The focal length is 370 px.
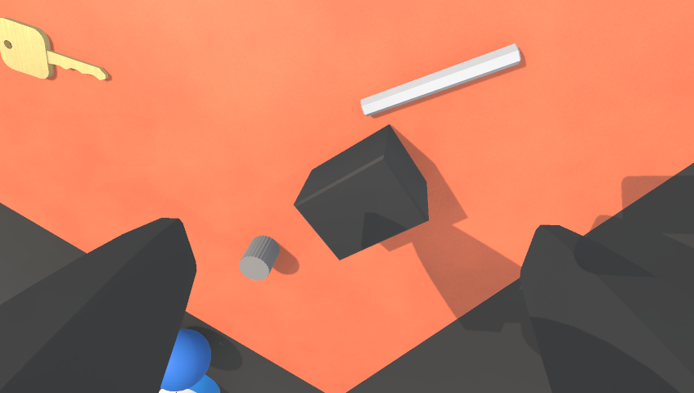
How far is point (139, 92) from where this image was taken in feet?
0.602

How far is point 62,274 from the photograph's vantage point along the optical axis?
0.212 feet

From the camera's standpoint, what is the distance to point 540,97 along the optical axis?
0.512 ft

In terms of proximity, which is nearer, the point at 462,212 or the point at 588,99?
the point at 588,99

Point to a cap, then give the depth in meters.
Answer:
[259,258], 0.202 meters

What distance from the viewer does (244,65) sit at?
16.9 cm

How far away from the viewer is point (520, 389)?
0.252 metres

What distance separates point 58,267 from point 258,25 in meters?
0.228

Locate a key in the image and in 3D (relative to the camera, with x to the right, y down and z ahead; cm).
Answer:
[37, 51], at (-14.7, -6.8, 17.8)

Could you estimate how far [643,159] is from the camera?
16.2cm

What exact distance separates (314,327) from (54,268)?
0.616 feet

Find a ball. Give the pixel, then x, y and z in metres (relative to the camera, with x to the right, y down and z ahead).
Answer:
(187, 361), at (-0.104, 0.108, 0.245)

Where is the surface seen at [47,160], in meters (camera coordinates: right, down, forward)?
(-0.171, -0.021, 0.214)

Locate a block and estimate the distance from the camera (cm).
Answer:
(364, 195), 15.1 cm

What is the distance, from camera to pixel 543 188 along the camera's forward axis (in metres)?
0.176

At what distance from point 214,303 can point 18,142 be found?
0.147m

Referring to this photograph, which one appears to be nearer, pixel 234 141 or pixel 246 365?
pixel 234 141

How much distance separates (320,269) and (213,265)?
0.070 meters

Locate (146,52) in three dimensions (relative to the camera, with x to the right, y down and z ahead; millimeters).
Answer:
(-92, -66, 172)

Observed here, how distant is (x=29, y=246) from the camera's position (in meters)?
0.255

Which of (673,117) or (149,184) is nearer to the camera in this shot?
(673,117)
